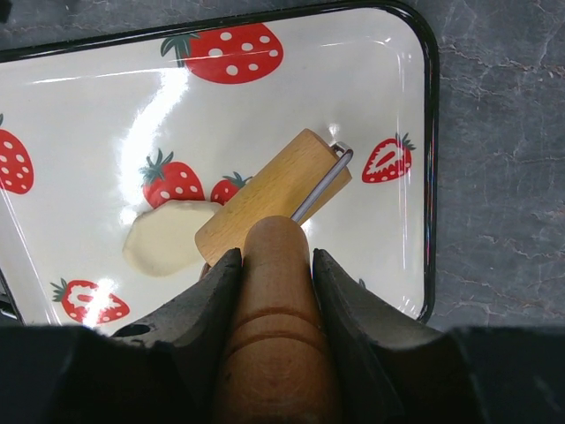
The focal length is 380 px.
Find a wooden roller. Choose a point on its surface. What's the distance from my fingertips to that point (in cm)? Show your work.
Where the fingertips would meet: pixel (279, 257), depth ≈ 14.9 cm
Wooden roller: pixel (272, 196), depth ≈ 21.4 cm
Forward = object depth - fingertip depth = 21.4 - 14.9 = 6.5 cm
Right of the fingertips ≈ -0.5 cm
Down from the fingertips ≈ -2.7 cm
Distance = √(forward² + right² + down²) = √(6.5² + (-0.5)² + (-2.7)²) = 7.1 cm
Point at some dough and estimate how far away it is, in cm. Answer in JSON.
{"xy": [161, 251], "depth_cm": 31.4}
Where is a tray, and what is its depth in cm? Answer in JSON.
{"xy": [59, 112], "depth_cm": 27.9}
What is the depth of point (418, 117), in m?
0.271
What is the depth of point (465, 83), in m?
0.265
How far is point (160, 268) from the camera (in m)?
0.321
